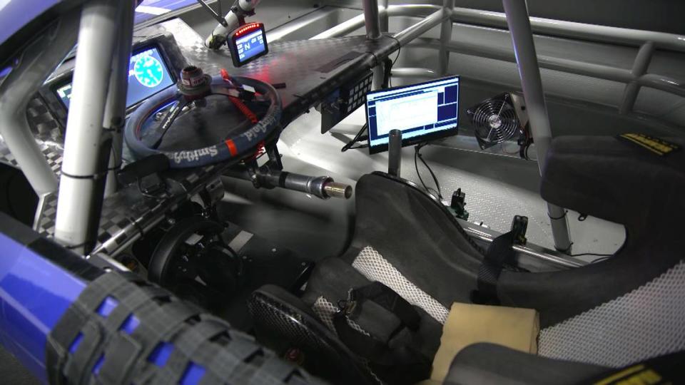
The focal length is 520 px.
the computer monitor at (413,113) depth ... 173.6 cm.
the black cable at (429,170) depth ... 201.8 cm.
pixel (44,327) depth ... 73.1 cm.
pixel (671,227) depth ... 84.0 cm.
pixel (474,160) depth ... 207.1 cm.
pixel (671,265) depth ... 83.5 cm.
